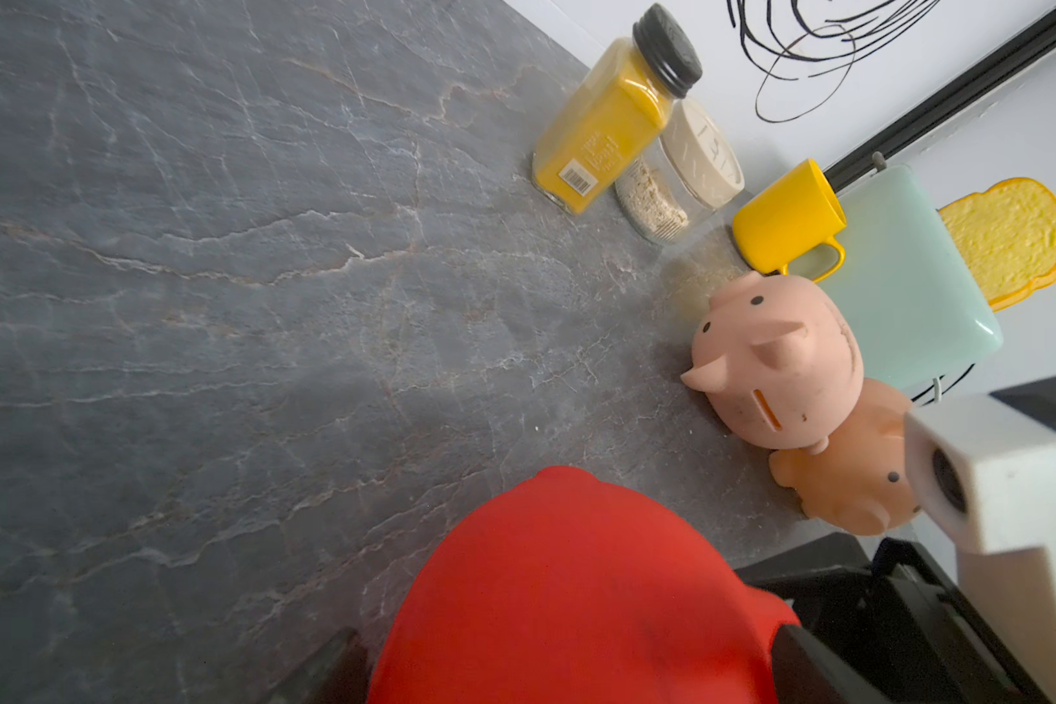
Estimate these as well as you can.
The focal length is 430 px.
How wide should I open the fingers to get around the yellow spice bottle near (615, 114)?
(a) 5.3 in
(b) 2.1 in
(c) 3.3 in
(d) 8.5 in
(b) 2.1 in

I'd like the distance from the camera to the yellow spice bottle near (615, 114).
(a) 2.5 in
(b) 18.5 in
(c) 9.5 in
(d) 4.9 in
(c) 9.5 in

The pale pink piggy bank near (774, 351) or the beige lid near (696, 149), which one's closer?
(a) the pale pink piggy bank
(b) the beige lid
(a) the pale pink piggy bank

